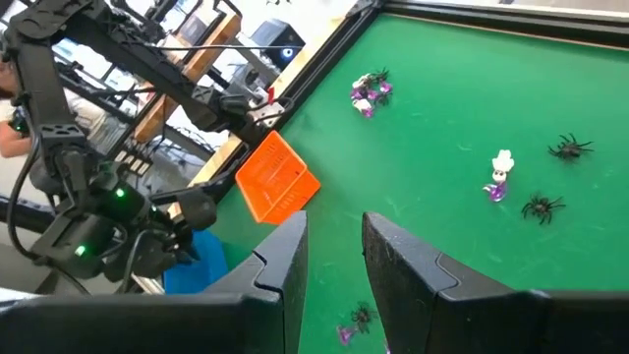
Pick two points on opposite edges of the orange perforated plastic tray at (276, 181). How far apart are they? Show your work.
Actual span ≈ 12.5 cm
Edge pixels: (247, 205), (300, 158)
Span in the image = √((300 − 247)² + (205 − 158)²) = 71 px
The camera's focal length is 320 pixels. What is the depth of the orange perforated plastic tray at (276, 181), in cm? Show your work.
Distance from the camera = focal length × actual span ÷ span in the image = 320 × 12.5 ÷ 71 = 56.3 cm
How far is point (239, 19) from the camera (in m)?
1.519
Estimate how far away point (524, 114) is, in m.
0.349
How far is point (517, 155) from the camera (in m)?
0.334
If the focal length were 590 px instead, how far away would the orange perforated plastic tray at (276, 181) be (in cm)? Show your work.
Distance from the camera = focal length × actual span ÷ span in the image = 590 × 12.5 ÷ 71 = 103.9 cm
